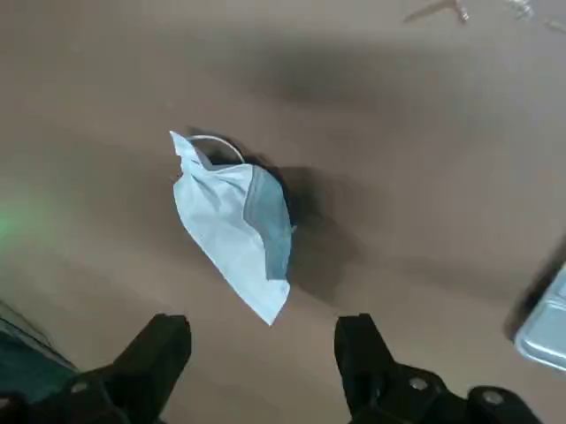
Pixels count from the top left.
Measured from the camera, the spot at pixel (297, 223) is thirty centimetres away.
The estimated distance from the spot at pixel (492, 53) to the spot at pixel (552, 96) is four centimetres.
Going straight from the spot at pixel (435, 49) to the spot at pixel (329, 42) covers seven centimetres.
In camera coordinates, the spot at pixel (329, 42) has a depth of twenty-three centimetres.
